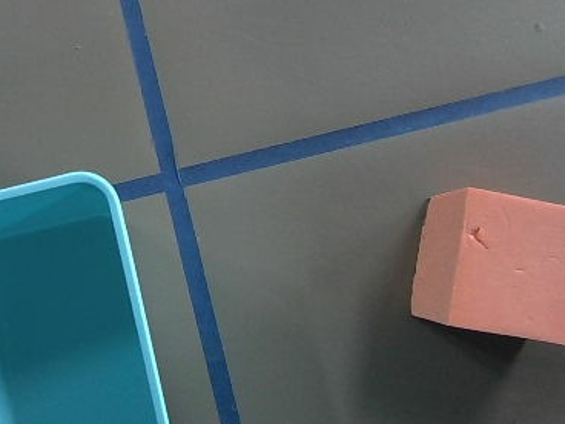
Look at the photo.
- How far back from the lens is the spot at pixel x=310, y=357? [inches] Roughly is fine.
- approx. 14 inches
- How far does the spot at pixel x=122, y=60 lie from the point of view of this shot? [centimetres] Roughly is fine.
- approx. 36 centimetres
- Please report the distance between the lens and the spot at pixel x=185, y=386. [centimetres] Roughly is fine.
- approx. 36 centimetres
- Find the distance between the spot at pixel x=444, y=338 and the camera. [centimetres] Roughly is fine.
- approx. 38 centimetres
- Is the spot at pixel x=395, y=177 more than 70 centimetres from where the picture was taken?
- no
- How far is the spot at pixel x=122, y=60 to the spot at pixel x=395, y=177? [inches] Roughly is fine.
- approx. 6 inches
